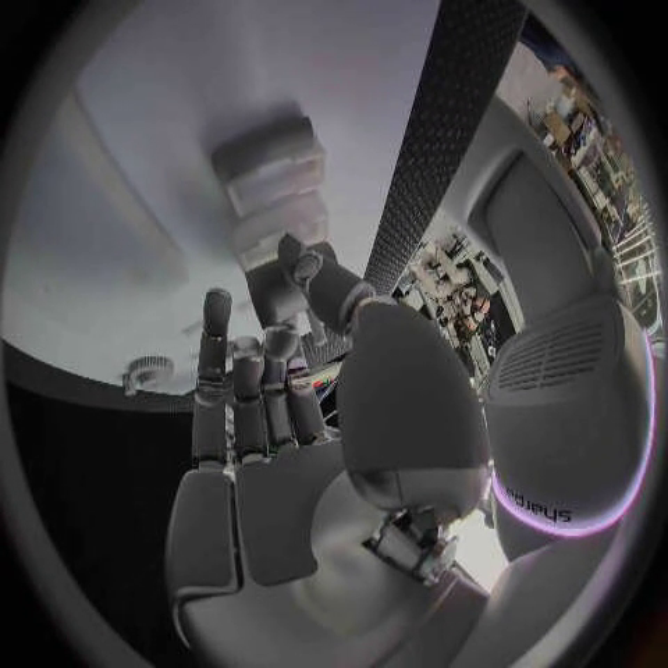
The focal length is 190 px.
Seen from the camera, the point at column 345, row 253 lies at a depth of 18.7 centimeters.
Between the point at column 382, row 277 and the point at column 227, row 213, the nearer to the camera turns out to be the point at column 227, row 213.
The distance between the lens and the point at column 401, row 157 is 11.7 centimeters.
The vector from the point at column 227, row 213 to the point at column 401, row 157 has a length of 13.2 centimeters.
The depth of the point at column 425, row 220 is 20.7 centimeters.
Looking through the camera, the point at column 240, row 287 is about 15.6 centimeters away.
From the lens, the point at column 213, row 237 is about 10.4 centimeters away.
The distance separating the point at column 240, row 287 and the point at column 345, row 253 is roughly 10.8 centimeters.
